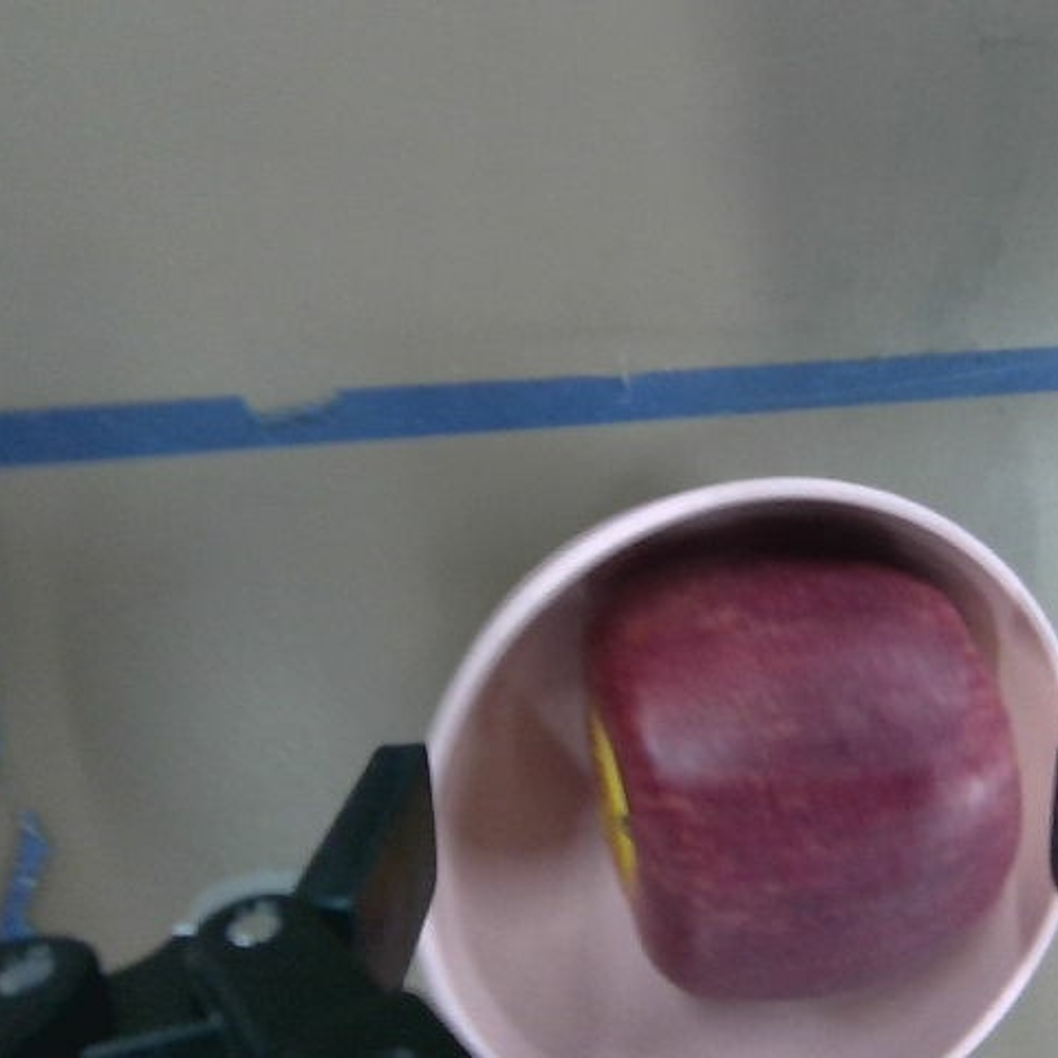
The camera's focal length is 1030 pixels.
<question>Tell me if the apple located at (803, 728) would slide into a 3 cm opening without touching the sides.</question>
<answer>nope</answer>
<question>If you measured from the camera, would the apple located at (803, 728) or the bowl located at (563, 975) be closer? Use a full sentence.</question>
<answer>From the camera's viewpoint, the closer of the apple located at (803, 728) and the bowl located at (563, 975) is the apple.</answer>
